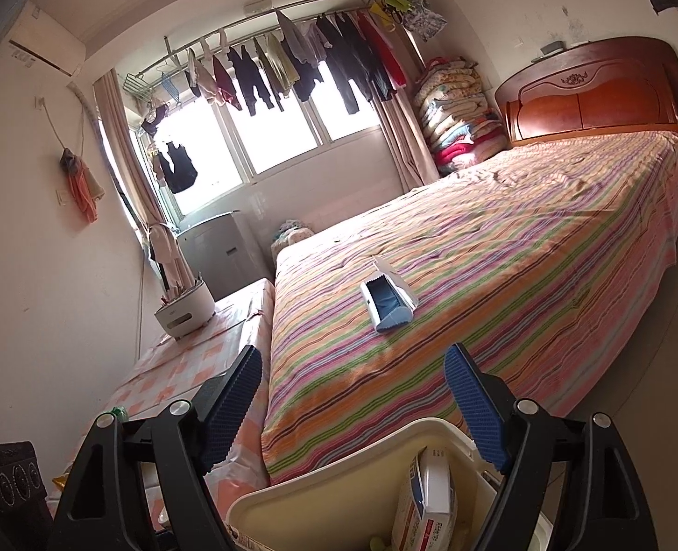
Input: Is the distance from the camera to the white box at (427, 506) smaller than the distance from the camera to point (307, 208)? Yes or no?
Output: yes
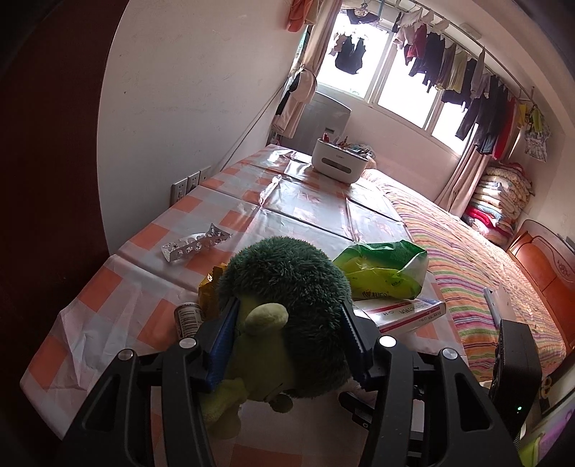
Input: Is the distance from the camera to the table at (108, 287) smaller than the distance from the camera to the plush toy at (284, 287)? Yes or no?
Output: no
